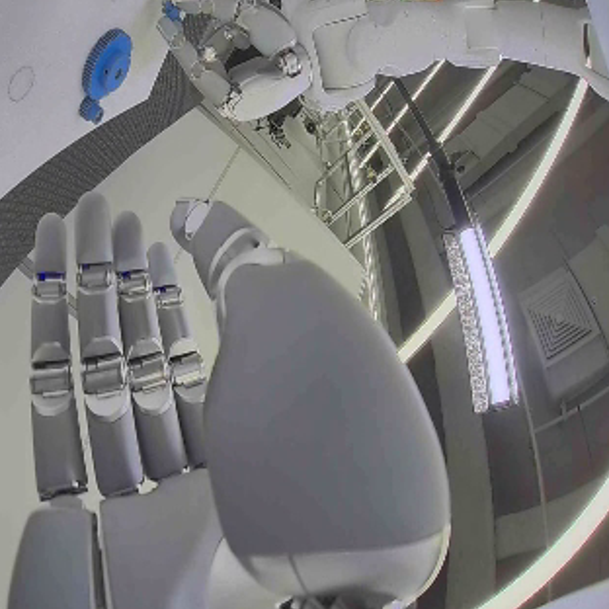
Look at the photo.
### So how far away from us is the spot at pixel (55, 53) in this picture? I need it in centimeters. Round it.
10 centimeters.

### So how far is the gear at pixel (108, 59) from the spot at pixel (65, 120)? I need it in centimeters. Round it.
Around 6 centimeters, point to point.

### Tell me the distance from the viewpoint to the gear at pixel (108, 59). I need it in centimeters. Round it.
Estimated at 15 centimeters.

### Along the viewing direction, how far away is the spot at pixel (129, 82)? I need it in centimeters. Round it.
I'd say 23 centimeters.

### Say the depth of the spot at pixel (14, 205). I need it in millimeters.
Estimated at 138 millimeters.

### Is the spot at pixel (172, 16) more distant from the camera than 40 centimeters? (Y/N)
N

